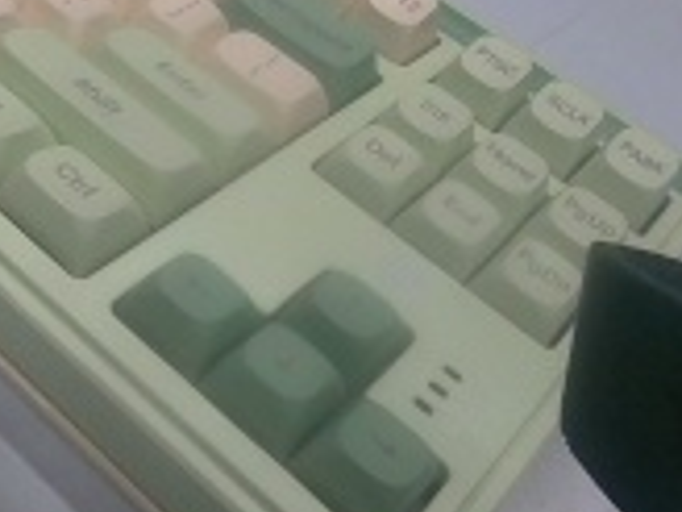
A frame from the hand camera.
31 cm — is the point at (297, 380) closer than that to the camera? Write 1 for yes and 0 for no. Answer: 1
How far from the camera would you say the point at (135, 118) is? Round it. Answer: I'd estimate 16 cm.
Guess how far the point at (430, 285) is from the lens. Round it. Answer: Maybe 17 cm.
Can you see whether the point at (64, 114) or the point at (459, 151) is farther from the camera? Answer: That's the point at (459, 151).
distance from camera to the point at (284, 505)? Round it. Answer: 13 cm from the camera.
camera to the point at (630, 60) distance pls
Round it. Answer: Around 34 cm.
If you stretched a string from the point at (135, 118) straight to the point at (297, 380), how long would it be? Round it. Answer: Looks like 6 cm.
